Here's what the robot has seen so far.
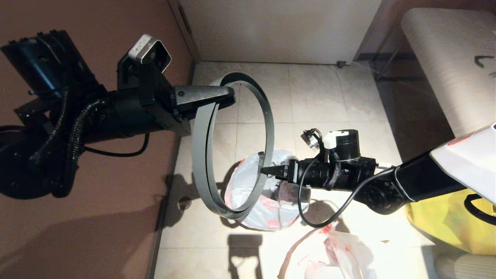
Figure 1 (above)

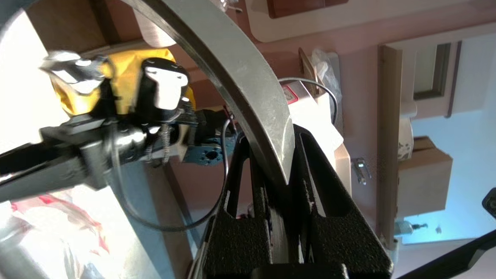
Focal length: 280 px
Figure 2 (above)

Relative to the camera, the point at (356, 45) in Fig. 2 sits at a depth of 109 cm.
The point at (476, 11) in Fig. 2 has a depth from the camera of 102 cm.
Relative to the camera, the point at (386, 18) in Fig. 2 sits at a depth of 104 cm.
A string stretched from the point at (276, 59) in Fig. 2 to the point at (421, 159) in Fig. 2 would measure 69 cm.
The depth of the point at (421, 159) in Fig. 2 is 104 cm.
